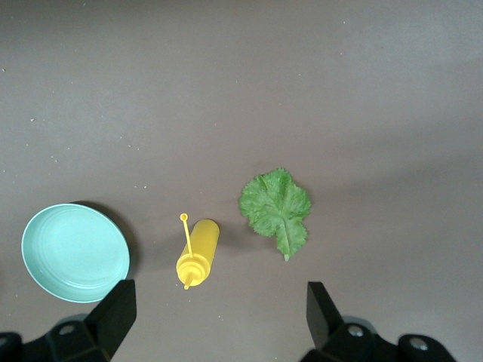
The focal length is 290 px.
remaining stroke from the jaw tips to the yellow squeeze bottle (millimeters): 221
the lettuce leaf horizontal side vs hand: right
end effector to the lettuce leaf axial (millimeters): 350
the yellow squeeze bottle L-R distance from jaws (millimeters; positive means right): -54
